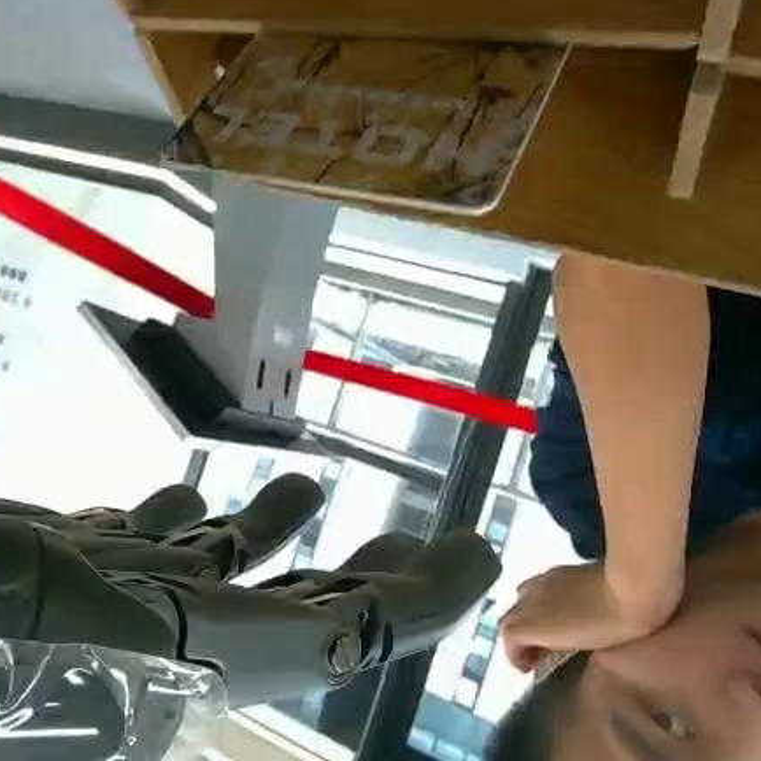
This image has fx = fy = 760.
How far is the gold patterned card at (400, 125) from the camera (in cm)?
11.9
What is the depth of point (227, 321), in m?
1.24
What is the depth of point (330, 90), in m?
0.12
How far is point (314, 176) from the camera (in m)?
0.11
